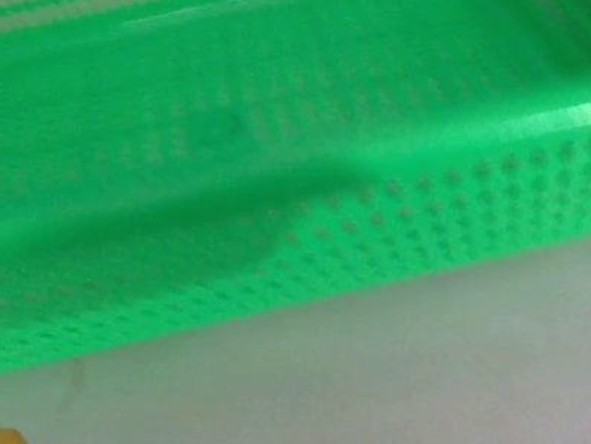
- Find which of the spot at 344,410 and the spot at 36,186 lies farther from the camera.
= spot at 36,186
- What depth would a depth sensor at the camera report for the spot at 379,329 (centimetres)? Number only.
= 18.9
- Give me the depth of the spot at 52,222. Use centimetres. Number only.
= 10.1
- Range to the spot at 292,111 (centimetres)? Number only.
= 25.9
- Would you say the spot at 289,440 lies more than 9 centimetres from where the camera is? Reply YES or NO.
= YES
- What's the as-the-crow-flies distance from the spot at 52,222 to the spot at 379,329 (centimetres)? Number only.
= 11.7
